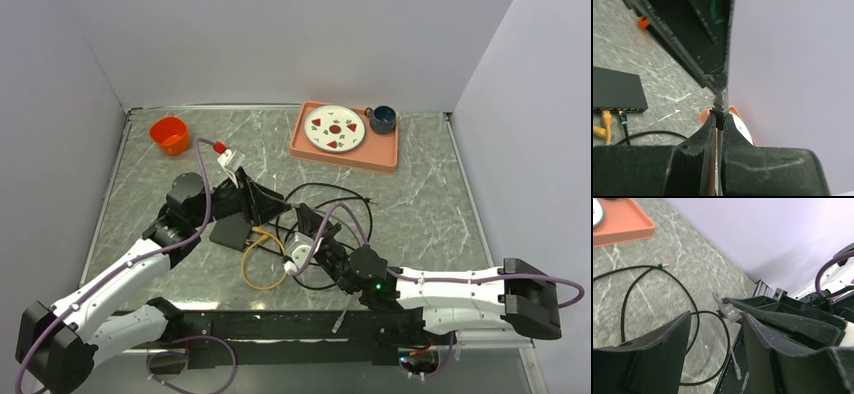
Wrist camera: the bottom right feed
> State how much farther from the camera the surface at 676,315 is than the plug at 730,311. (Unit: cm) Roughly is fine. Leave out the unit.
27
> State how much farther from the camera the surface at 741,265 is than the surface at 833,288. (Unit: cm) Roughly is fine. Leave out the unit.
47
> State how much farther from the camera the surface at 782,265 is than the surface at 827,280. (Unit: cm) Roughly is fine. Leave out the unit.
31
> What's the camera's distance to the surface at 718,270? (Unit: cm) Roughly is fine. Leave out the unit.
65
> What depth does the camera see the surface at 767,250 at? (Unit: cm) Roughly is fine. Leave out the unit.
70
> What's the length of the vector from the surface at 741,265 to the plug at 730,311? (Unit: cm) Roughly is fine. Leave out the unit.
65
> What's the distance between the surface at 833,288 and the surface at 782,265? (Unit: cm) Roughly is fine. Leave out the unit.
41
